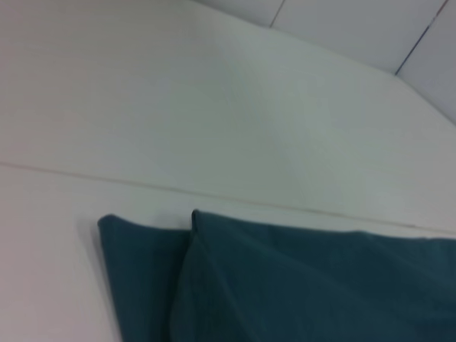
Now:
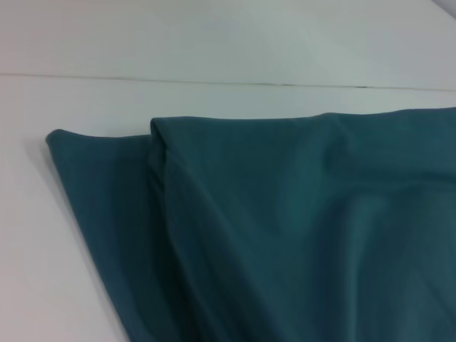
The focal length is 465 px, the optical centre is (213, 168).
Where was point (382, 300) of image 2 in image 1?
out of view
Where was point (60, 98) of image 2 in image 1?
[116, 182]
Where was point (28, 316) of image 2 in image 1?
out of view
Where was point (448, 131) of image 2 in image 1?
out of view
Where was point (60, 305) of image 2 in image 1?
out of view
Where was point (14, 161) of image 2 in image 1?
[63, 240]
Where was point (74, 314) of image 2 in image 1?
out of view
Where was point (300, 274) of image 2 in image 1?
out of view
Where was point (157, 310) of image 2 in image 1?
out of view
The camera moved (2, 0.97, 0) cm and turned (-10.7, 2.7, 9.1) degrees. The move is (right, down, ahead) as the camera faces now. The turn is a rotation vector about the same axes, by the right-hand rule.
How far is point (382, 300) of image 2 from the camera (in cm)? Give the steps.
Match in image 1: out of view, so can't triangulate
Depth ≈ 28.8 cm
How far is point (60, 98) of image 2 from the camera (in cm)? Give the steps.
Match in image 1: (116, 182)
Lens distortion: small
Corrected for the turn = (116, 182) rotated by (10.7, -2.7, -9.1) degrees = (88, 112)
Shift in x = 88 - 60 = 28 px
Pixels from centre = 88 - 213 = -125 px
Depth = (focal length · move right - pixels from centre · move ahead) / shift = (465 · 2 - (-125) · 0) / 28 = (930 - 0) / 28 = 930 / 28 = 33.2 cm
